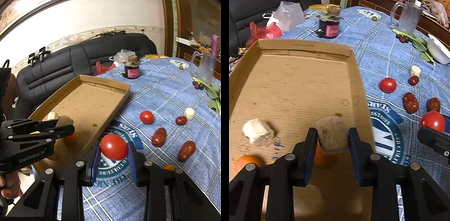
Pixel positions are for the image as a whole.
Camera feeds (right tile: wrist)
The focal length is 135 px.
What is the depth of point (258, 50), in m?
0.24
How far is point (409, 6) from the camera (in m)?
0.36
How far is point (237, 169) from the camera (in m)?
0.10
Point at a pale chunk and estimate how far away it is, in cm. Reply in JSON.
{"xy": [331, 134], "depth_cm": 10.5}
